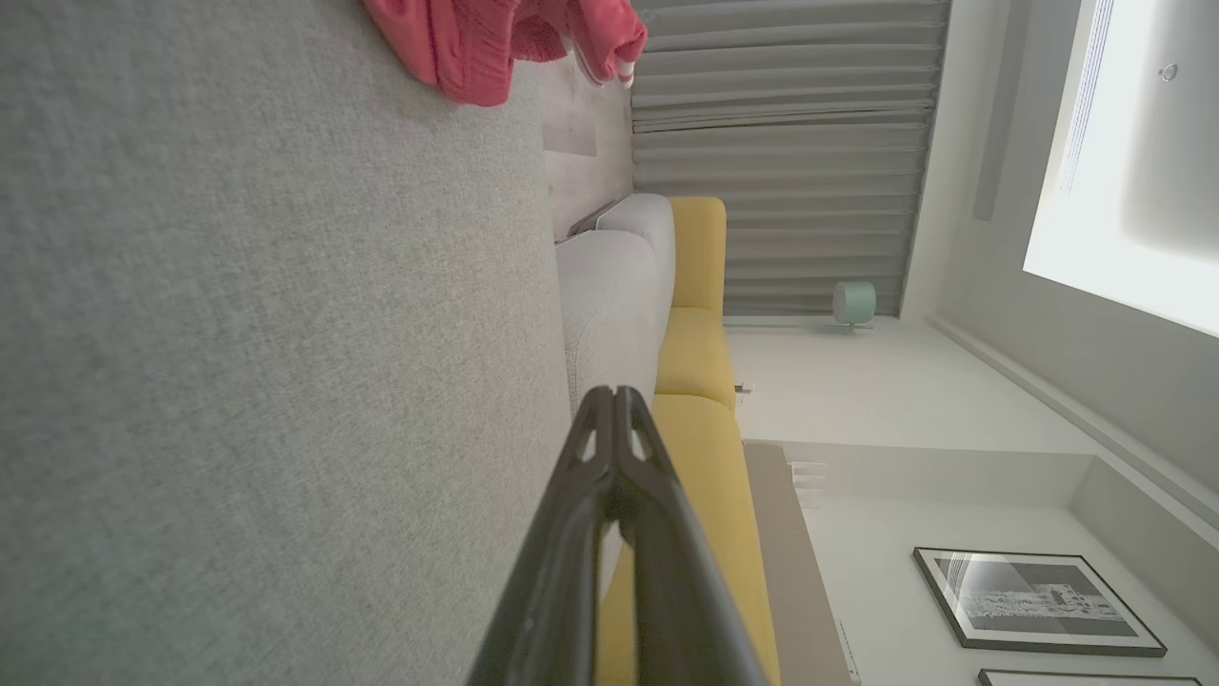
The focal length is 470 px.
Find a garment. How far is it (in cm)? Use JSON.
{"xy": [459, 39], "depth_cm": 16.2}
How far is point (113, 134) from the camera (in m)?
0.084
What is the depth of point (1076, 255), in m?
2.075
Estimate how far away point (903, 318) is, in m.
3.341
